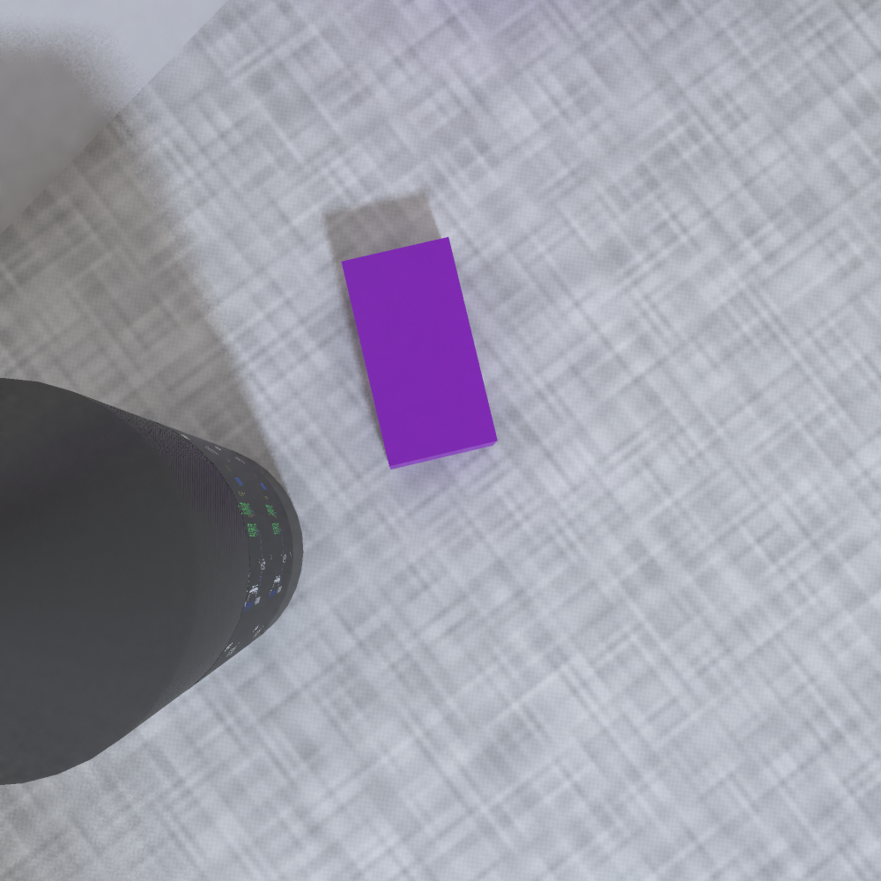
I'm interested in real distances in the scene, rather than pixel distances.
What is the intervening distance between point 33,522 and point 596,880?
34.0 cm

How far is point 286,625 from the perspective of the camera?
48.4cm

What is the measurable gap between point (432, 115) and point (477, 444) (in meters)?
0.15

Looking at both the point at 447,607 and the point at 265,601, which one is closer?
the point at 265,601

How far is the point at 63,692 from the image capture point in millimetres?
228

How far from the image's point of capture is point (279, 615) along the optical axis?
0.48 metres

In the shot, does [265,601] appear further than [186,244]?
No

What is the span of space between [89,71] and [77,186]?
5.8 centimetres

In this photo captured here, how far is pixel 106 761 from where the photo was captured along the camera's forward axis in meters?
0.48

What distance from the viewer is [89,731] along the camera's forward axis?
9.55 inches

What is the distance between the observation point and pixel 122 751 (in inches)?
18.88

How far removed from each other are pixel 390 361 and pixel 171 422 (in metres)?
0.10

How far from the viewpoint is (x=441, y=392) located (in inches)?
18.17

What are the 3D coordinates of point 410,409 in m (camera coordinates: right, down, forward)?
(-0.012, -0.012, 0.461)

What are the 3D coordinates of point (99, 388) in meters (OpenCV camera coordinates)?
(-0.143, -0.022, 0.489)

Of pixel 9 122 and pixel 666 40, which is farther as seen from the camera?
pixel 666 40

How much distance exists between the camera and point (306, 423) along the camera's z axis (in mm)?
490
